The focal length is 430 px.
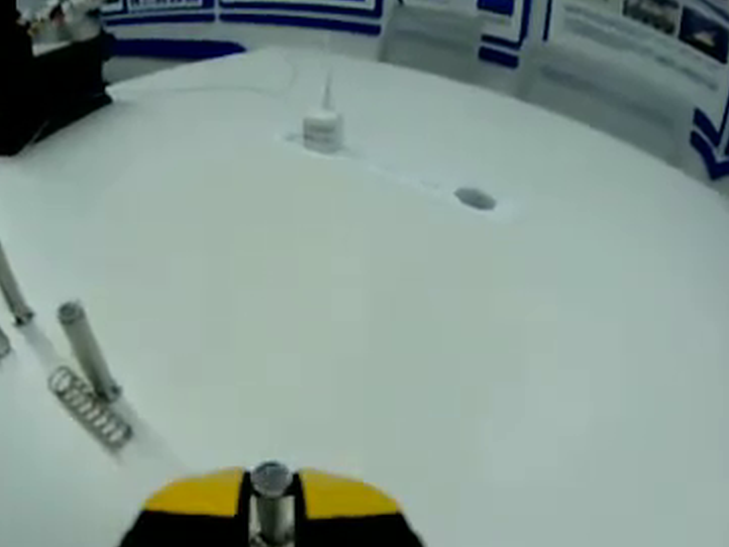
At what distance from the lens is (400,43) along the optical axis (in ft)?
5.668

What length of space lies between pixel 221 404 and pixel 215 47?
2990 millimetres

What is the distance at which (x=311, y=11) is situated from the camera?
2.068 meters

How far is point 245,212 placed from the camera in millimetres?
322

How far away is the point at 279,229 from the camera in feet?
1.016

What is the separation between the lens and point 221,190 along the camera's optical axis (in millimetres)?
348

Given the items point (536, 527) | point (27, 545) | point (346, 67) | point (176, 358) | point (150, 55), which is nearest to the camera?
point (27, 545)

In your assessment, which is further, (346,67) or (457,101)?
(346,67)

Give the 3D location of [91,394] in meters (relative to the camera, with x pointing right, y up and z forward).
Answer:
(-0.130, -0.061, 0.170)

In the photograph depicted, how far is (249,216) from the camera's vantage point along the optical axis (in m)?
0.317

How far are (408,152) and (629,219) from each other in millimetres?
276

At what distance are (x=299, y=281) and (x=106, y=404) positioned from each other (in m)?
0.139

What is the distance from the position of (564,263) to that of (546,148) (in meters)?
0.320

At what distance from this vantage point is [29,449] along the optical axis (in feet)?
0.456

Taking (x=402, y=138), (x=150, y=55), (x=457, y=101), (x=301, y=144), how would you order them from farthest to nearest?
(x=150, y=55), (x=457, y=101), (x=402, y=138), (x=301, y=144)

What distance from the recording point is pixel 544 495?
169mm

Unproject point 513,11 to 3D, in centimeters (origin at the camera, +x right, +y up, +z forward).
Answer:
(74.2, 116.0, 158.8)

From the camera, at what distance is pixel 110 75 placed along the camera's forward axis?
10.618 ft

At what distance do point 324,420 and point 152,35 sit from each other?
359.1 centimetres

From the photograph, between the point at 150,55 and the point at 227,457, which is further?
the point at 150,55

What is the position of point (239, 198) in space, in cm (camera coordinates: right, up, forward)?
(-10.3, 6.3, 33.9)

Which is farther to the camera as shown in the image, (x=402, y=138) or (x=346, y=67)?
(x=346, y=67)

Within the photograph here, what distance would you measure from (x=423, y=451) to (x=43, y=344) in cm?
21.1
